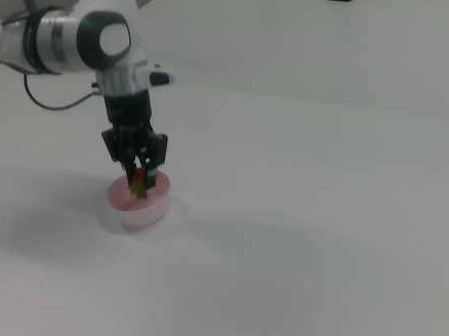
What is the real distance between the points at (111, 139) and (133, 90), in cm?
12.2
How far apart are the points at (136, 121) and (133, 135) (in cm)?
3.2
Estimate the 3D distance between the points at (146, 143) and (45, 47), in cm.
24.3
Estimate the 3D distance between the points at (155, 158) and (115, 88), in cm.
13.5
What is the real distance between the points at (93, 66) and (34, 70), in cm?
10.9
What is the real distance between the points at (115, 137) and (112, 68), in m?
0.157
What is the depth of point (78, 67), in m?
0.921
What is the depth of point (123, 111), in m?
1.026
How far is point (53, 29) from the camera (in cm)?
90.7
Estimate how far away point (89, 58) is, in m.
0.908
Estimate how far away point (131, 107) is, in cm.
102.7
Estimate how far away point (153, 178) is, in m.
1.083
